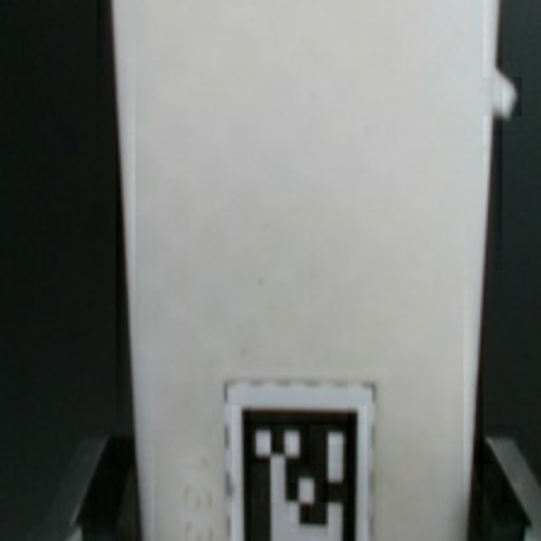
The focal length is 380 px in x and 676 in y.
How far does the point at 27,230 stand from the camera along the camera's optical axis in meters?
0.233

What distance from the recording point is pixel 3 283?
0.781 ft

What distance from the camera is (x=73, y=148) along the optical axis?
8.85 inches

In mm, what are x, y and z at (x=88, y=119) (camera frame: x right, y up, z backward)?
(-108, 48, -222)

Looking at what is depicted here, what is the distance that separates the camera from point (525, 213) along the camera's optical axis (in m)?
0.224

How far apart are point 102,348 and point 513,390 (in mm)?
257

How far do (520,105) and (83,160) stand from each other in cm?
25.3

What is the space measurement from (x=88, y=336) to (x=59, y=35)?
10.1 centimetres

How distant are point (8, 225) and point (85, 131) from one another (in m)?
0.061

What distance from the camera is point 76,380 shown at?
243mm

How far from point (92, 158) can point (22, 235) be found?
0.177 feet

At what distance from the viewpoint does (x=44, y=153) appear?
22.7 cm

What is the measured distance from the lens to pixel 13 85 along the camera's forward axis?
0.223 m

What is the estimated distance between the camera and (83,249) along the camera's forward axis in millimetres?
232

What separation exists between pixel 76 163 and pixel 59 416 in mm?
93

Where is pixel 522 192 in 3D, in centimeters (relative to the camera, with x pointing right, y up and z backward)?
(14.5, 2.4, -22.3)

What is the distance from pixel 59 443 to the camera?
24.8 centimetres

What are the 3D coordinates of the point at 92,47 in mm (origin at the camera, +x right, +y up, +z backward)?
(-103, 70, -217)
